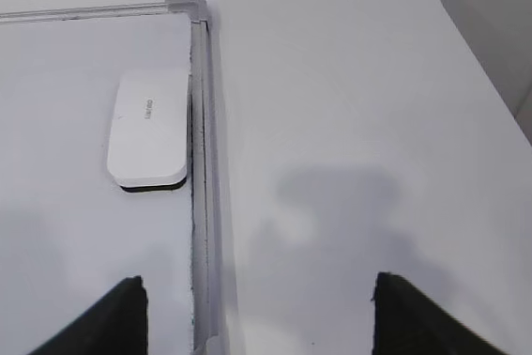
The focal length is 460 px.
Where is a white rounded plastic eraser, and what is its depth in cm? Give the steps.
Location: (146, 157)
Endpoints: (111, 127), (185, 128)
Size in pixels = √((185 − 111)² + (128 − 127)²) = 74 px
Actual size ≈ 5.9 cm
Distance = focal length × actual size ÷ size in pixels = 460 × 5.9 ÷ 74 = 36.7 cm
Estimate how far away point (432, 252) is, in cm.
34.5
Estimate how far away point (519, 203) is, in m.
0.370
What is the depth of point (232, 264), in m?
0.340
